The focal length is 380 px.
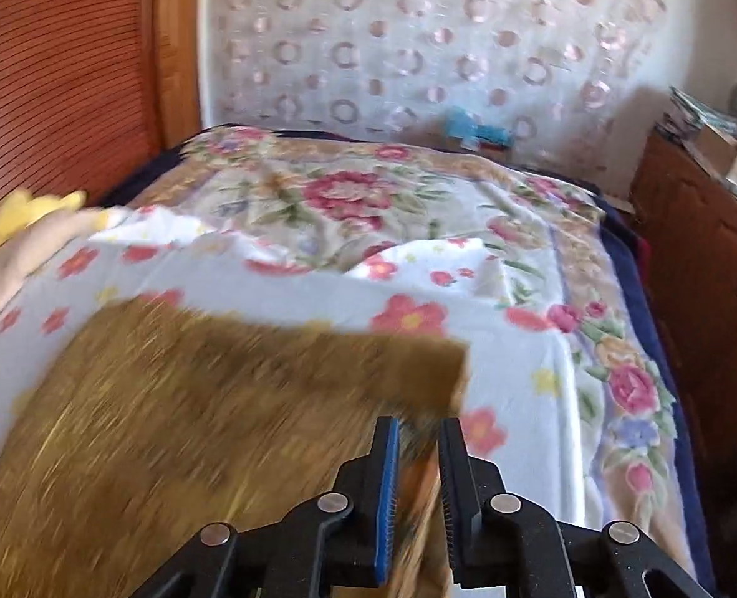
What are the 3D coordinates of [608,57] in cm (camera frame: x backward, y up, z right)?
(-120.6, 111.5, 100.1)

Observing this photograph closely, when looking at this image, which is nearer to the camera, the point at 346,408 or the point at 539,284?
the point at 346,408

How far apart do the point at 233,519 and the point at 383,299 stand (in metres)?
0.187

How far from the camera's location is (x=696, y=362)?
90.2 centimetres

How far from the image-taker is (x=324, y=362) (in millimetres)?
216

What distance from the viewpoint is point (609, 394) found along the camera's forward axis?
0.524 metres

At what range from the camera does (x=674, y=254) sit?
1.137 meters

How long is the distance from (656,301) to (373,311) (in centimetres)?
146.7

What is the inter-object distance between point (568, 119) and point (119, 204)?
177.7 cm

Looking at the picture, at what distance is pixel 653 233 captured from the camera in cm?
131.6

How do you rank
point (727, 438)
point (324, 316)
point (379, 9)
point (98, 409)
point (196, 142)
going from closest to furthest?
point (98, 409) < point (324, 316) < point (727, 438) < point (196, 142) < point (379, 9)

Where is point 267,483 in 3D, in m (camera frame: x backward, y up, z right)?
(-0.168, -0.088, -0.051)

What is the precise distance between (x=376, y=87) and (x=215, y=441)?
5.997 ft

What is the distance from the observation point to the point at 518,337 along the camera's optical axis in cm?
26.1

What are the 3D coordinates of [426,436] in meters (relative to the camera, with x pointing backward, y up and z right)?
(-0.184, -0.069, 0.029)

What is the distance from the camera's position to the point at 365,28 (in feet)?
4.809

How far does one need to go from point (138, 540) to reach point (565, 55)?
1918mm

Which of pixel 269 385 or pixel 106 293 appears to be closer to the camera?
pixel 269 385

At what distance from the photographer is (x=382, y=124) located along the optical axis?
1.768 m

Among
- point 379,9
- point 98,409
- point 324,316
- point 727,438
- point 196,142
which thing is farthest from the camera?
point 379,9

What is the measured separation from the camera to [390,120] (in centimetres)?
174.3

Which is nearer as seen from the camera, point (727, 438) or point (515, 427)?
point (515, 427)

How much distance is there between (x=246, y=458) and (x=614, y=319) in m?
0.734
